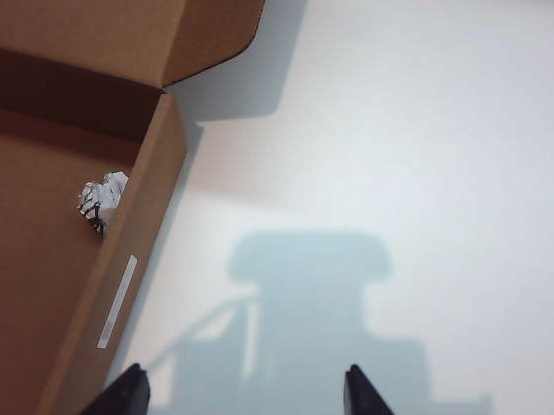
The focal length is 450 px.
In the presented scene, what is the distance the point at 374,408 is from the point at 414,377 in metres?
0.17

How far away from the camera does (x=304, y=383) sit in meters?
0.23

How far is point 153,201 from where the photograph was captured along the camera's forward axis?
0.23 meters

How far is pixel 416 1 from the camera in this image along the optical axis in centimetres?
31.7

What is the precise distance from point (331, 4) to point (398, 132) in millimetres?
104

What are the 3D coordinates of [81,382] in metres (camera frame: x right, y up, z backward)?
(-0.082, -0.073, -0.194)

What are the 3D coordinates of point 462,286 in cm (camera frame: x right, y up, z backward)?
(10.5, -4.5, -25.4)

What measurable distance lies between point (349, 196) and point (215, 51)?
117 millimetres

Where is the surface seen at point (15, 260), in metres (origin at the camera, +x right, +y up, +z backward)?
(-0.139, -0.028, -0.248)

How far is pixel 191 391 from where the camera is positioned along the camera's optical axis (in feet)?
0.76

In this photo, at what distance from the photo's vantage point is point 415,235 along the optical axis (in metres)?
0.26

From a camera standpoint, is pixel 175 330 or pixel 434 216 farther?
pixel 434 216

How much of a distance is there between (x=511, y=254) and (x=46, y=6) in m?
0.28

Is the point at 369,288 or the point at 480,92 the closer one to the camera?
the point at 369,288

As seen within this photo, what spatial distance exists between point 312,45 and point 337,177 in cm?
9.5

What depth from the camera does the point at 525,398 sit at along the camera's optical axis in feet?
0.78

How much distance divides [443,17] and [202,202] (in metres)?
0.21

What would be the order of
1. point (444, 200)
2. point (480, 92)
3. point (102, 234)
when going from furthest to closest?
point (480, 92) > point (444, 200) > point (102, 234)

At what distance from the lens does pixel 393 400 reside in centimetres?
23.4

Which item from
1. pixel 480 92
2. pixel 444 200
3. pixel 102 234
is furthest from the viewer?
pixel 480 92

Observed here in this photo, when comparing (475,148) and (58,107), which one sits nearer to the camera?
(58,107)

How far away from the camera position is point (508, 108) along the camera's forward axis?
0.29 metres

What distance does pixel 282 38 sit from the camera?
0.990ft
